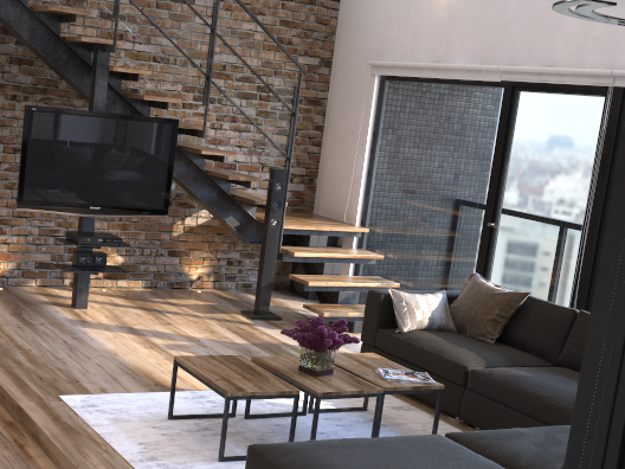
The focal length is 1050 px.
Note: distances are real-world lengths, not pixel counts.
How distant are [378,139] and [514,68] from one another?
177 centimetres

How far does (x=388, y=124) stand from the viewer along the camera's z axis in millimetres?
9064

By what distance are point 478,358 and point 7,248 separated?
4056 millimetres

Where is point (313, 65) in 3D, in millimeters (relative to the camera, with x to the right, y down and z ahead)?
(-4, -1518, 9608)

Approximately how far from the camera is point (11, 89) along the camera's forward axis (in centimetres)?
818

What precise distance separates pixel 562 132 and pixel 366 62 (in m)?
2.35

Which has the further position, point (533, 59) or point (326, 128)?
point (326, 128)

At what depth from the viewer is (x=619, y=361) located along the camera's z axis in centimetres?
224

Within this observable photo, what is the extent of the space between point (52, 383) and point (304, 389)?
5.23 ft

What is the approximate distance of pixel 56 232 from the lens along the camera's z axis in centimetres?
857

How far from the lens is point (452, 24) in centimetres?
833

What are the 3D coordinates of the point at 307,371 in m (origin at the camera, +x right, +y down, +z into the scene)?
(-0.03, 0.71, 5.49)

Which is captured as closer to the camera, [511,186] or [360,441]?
[360,441]

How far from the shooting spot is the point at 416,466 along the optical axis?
4183 millimetres

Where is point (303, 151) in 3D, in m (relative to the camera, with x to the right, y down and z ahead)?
(-0.09, -0.76, 9.70)

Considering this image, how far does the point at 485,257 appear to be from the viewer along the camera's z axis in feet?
26.2

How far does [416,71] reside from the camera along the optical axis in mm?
8661

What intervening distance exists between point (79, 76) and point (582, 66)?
11.9ft

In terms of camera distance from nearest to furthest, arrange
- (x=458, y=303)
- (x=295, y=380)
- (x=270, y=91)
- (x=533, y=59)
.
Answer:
(x=295, y=380) → (x=458, y=303) → (x=533, y=59) → (x=270, y=91)

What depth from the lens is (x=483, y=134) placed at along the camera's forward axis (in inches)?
318

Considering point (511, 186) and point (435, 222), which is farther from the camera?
point (435, 222)

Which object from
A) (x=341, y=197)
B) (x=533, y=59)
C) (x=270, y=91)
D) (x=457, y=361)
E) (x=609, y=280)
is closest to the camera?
(x=609, y=280)

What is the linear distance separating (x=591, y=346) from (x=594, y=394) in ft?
0.34
